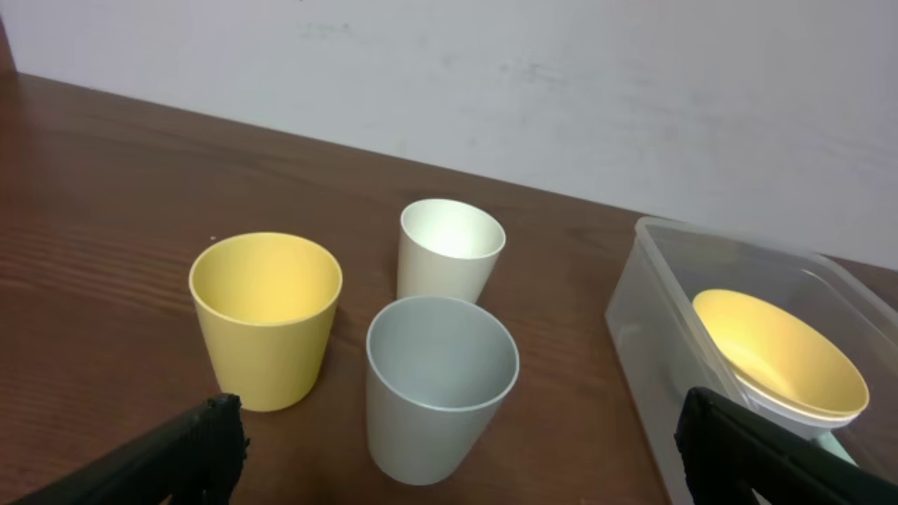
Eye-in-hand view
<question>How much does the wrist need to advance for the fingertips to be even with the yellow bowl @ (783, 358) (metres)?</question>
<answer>Approx. 0.212 m.</answer>
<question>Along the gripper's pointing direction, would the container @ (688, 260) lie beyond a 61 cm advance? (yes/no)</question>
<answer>No.</answer>
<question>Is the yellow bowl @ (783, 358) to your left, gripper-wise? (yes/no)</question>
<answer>No.</answer>
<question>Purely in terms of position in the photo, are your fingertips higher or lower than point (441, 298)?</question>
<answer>Lower.</answer>
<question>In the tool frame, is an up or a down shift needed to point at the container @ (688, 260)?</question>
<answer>Down.</answer>
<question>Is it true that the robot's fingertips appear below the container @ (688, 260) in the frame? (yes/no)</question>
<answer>Yes.</answer>
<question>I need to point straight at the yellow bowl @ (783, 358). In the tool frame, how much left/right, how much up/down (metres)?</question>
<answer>0.261 m right, then 0.158 m down.</answer>
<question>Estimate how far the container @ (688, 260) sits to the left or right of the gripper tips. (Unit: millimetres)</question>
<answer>197 mm right.</answer>
